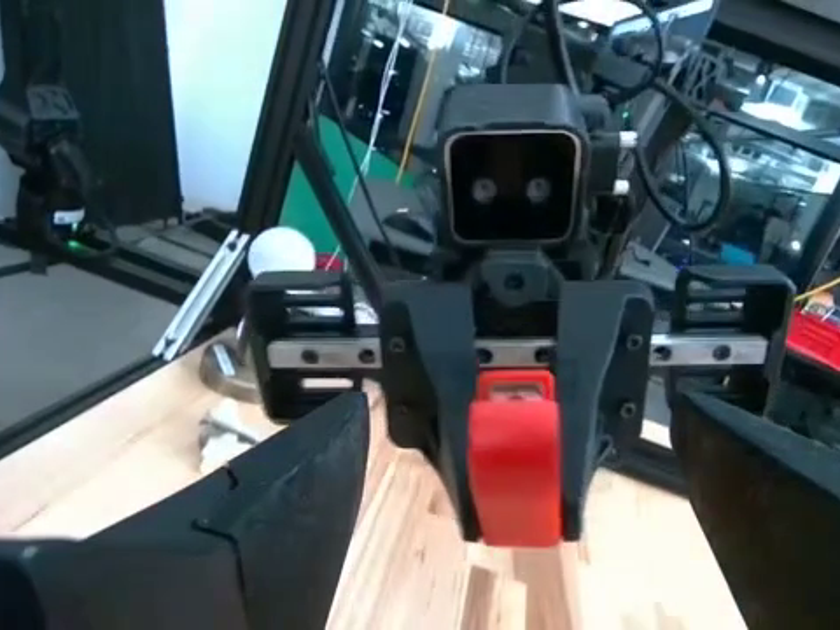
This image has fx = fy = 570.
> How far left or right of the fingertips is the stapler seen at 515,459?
Left by 0.3 centimeters
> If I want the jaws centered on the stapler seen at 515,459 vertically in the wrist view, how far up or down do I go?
Down by 1.0 centimeters
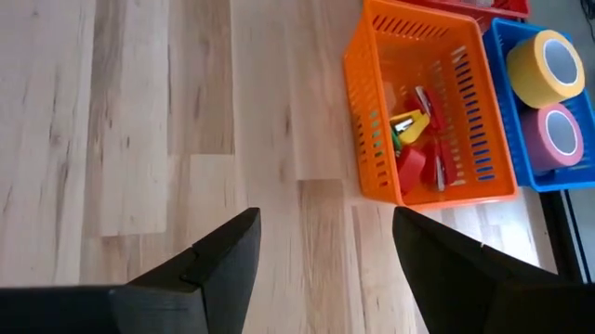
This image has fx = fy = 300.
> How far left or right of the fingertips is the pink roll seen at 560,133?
Right by 22.3 centimeters
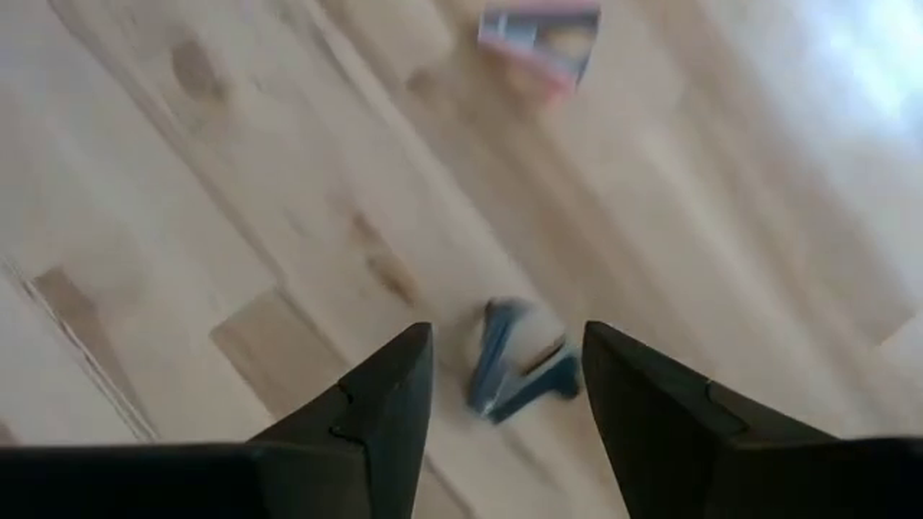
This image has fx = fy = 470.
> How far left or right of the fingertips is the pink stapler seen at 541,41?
Right by 2.2 centimeters
